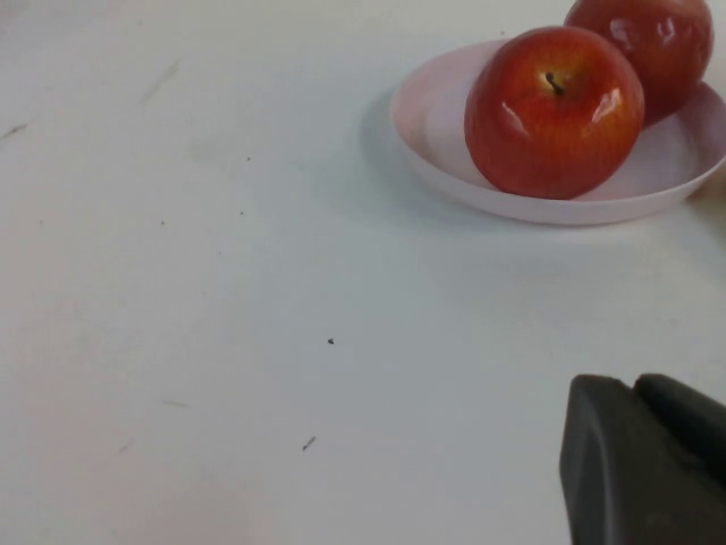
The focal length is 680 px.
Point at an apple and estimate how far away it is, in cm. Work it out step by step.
Position in the image: (556, 110)
Opposite edges: (493, 55), (612, 174)
Span in the image = √((612 - 493)² + (174 - 55)²) = 168 px
Physical span ≈ 7.8 cm
Depth = focal length × physical span / span in the image = 680 × 7.8 / 168 = 31.6 cm
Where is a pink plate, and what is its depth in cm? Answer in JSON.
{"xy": [674, 156], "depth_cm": 37.1}
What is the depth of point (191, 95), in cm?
47.5
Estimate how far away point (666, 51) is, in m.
0.339
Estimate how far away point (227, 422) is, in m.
0.268
